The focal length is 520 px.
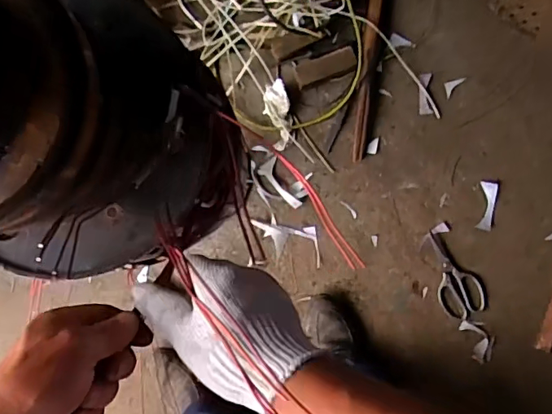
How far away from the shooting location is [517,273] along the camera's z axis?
117.5 cm

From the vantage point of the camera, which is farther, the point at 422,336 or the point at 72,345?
the point at 422,336

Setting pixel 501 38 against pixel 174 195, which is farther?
pixel 501 38

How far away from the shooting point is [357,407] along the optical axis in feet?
1.002

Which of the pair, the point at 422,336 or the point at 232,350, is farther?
the point at 422,336

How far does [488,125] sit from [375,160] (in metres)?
0.257

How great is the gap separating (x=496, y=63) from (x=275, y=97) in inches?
19.62

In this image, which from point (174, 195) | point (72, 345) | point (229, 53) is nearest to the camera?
point (72, 345)

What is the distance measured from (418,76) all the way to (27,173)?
1.051 meters

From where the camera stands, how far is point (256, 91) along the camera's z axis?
3.665 ft

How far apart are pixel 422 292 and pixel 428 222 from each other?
0.153 meters

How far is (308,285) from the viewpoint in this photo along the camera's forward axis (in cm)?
112.3

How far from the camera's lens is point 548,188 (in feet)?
3.920

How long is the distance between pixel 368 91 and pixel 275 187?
0.285 metres

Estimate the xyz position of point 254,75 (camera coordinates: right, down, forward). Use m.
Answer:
(-0.046, -0.281, 1.108)

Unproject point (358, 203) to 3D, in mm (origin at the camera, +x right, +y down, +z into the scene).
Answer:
(179, -8, 1121)

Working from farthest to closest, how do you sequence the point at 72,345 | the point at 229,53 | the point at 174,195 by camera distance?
the point at 229,53 > the point at 174,195 > the point at 72,345

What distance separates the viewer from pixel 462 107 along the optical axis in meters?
1.131

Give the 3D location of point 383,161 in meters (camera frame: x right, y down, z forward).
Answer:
(0.238, -0.100, 1.141)

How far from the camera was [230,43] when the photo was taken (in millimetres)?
1089

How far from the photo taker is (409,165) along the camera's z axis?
1.138m

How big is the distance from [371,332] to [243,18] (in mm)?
719

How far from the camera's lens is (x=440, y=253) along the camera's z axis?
110.7 centimetres
